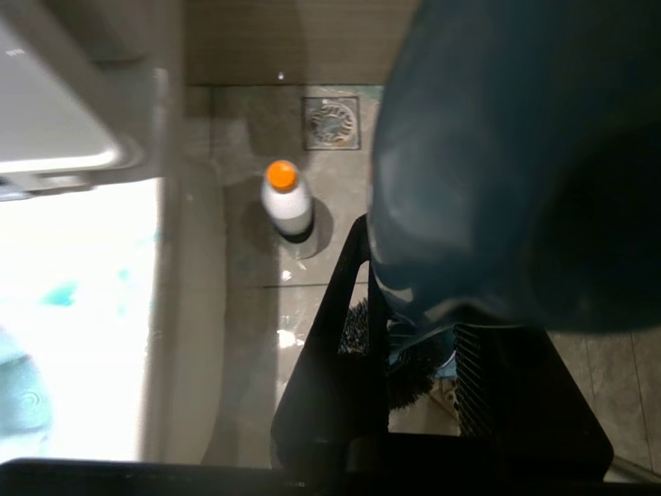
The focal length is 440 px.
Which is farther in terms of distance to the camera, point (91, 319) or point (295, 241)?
point (295, 241)

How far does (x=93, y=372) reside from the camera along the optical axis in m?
0.328

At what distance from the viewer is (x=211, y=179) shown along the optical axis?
0.765m

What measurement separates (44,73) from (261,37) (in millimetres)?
491

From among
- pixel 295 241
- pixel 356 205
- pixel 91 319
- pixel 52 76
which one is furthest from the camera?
pixel 356 205

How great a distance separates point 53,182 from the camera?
31.5 centimetres

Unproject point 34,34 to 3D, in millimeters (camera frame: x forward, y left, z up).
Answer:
(213, 133, 96)

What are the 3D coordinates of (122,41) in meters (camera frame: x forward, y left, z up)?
(0.279, 0.125, 0.125)

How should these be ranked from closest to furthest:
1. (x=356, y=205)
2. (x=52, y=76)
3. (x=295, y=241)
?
(x=52, y=76)
(x=295, y=241)
(x=356, y=205)

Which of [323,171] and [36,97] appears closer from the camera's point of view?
[36,97]

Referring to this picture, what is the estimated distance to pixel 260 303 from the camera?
74.2 cm

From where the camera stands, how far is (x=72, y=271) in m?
0.336

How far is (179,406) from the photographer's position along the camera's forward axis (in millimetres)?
400

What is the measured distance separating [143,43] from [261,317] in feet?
1.661

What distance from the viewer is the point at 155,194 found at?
347mm

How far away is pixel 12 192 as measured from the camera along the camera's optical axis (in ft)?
1.060

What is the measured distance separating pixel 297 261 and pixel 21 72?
0.549 meters

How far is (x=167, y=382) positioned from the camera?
344mm

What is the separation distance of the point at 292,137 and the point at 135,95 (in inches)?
19.86

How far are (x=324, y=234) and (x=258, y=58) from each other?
0.299 m

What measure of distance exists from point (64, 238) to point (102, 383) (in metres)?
0.107

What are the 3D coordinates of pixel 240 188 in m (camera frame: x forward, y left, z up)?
(0.778, 0.151, 0.104)

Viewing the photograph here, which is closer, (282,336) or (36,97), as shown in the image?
(36,97)
